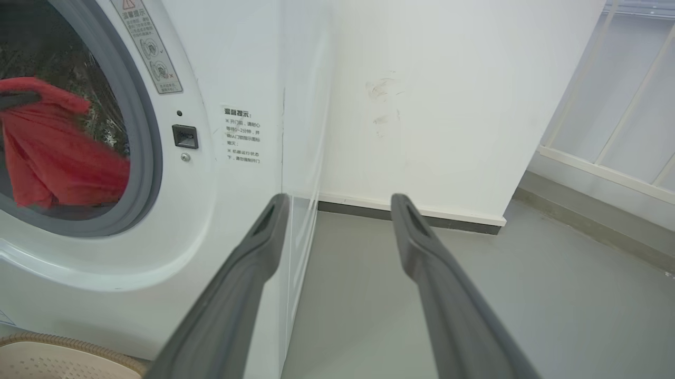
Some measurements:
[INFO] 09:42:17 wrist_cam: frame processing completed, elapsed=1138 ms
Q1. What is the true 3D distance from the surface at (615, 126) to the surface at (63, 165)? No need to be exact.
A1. about 70 inches

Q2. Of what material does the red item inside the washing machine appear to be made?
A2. The red item appears to be made of fabric.

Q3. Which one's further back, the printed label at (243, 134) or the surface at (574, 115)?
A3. the surface at (574, 115)

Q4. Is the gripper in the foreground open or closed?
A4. Open

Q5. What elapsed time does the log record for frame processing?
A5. The log records an elapsed time of 1138 ms.

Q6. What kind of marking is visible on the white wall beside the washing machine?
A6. Faint brownish scuff marks

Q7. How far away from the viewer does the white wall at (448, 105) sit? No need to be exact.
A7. about 31 inches

